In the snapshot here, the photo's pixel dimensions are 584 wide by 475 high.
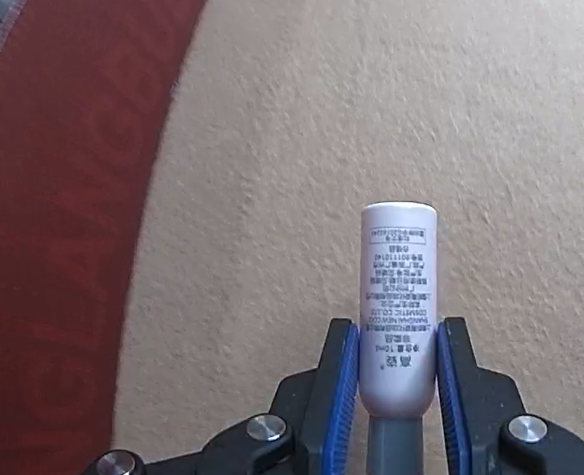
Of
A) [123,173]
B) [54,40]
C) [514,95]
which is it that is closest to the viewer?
[54,40]

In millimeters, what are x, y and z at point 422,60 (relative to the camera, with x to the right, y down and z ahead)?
(55, -76, 199)

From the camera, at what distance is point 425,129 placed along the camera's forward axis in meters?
0.19

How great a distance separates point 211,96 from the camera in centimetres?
22.8

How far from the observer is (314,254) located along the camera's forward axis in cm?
19.0

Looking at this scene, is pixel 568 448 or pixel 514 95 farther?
pixel 514 95

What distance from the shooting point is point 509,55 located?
187mm

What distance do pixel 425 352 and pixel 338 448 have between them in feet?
0.14

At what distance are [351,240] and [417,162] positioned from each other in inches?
1.57

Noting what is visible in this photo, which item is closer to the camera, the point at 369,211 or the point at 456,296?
the point at 369,211

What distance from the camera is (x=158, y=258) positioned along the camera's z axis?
0.21m

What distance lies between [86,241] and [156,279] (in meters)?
0.04

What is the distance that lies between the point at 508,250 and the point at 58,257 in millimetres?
165

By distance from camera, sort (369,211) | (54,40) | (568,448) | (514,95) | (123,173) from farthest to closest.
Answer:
(123,173), (514,95), (54,40), (369,211), (568,448)

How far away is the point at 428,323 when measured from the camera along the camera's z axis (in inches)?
4.62

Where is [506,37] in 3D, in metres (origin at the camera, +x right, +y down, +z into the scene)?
(0.091, -0.088, 0.190)

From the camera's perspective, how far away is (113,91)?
0.19 meters

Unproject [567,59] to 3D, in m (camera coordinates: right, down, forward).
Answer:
(0.115, -0.076, 0.178)

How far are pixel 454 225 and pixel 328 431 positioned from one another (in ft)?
0.38

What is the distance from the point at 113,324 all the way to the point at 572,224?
0.19 m

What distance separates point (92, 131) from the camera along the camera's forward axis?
0.18 m

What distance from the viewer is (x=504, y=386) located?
8.8 centimetres

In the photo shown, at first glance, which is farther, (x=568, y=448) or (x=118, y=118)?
(x=118, y=118)
